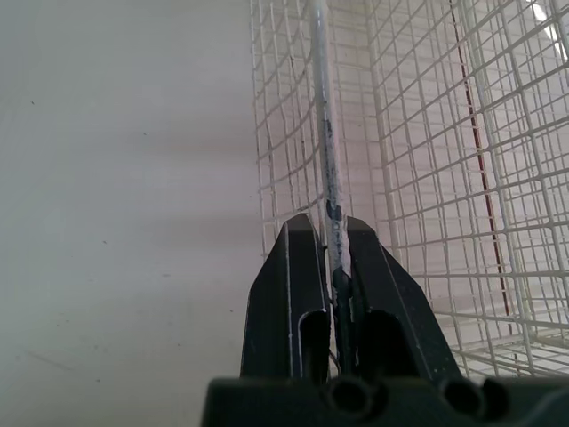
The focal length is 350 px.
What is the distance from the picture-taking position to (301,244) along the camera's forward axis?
77mm

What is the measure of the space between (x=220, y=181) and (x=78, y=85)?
0.242 feet

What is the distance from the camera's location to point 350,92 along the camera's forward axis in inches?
7.98

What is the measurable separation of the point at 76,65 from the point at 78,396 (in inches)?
5.43

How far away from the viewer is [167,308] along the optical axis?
0.483 feet

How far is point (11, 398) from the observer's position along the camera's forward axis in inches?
4.88

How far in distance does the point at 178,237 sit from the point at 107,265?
31mm

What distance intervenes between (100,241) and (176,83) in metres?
0.081

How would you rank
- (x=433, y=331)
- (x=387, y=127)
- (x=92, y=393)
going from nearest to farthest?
1. (x=433, y=331)
2. (x=92, y=393)
3. (x=387, y=127)

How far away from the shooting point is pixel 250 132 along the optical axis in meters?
0.173

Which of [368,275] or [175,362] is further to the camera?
[175,362]

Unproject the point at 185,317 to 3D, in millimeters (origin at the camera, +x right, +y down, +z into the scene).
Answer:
(-43, 45, 149)

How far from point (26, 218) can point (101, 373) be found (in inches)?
2.69

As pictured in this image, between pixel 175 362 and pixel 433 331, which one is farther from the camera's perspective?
pixel 175 362

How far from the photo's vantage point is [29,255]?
0.437 feet

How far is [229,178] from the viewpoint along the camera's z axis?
0.166 metres

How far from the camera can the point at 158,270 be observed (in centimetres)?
14.9

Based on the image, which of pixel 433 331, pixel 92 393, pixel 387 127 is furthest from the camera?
pixel 387 127

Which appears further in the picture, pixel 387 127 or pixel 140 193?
pixel 387 127

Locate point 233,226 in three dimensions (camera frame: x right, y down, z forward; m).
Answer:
(-0.025, 0.006, 0.163)

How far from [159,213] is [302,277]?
4.07 inches

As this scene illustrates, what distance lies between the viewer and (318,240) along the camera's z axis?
0.079 metres

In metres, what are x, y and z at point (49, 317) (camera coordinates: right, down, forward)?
(-0.092, 0.040, 0.132)
